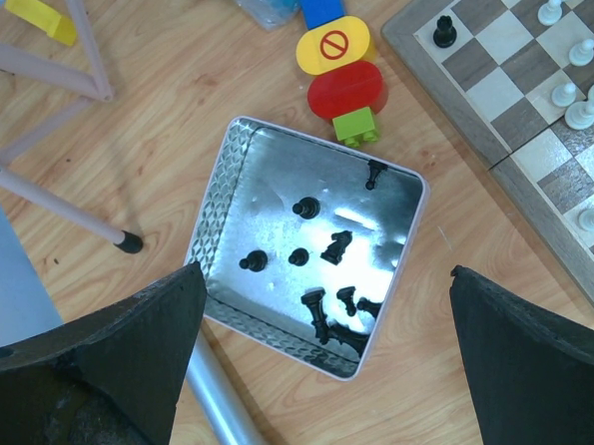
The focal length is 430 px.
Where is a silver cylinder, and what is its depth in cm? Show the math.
Position in the image: (243, 441)
Edge pixels: (207, 416), (238, 396)
Apparent size = √((238 − 207)² + (416 − 396)²) = 37 px
Actual size ≈ 3.1 cm
Depth = focal length × actual size / apparent size = 430 × 3.1 / 37 = 36.0 cm
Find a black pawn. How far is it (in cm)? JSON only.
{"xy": [445, 35], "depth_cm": 32.3}
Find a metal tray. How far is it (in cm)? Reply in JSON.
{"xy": [278, 165], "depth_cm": 39.5}
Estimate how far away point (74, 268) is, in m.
0.464
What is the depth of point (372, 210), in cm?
37.2
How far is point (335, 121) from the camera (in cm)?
35.0
